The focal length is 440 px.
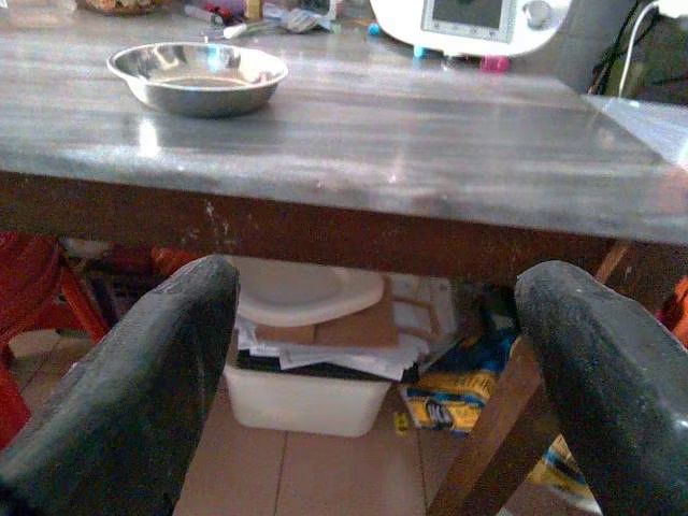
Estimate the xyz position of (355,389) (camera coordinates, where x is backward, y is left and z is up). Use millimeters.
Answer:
(-787, -20, -250)

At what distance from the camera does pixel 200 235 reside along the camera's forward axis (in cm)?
32.9

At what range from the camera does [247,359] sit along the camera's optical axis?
2.509ft

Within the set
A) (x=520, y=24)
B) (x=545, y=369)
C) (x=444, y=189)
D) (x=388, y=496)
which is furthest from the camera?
(x=388, y=496)

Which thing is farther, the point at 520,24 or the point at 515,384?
the point at 520,24

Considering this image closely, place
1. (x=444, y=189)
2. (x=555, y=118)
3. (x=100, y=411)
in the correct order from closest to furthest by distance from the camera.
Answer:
(x=100, y=411)
(x=444, y=189)
(x=555, y=118)

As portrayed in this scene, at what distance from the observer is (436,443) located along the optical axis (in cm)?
91.3

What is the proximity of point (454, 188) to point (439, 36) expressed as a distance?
39.8 cm

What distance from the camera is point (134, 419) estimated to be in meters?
0.059

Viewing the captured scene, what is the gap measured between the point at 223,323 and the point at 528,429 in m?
0.488

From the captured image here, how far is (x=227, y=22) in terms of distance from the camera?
0.654 meters

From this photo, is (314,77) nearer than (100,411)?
No

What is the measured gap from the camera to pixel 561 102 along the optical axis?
50.0 centimetres

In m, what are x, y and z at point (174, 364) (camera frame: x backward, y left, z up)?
(-0.068, 0.027, -0.018)

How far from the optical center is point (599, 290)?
80mm

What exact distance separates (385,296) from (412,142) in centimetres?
54.6

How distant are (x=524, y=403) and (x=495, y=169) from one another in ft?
0.886

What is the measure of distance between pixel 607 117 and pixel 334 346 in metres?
0.525

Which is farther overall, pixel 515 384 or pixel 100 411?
pixel 515 384

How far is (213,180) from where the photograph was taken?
27.7cm

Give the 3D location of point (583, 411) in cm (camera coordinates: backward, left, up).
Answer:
(-7.5, -4.1, -2.8)

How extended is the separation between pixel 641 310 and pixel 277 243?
0.283 m

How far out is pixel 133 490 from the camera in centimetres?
5.9
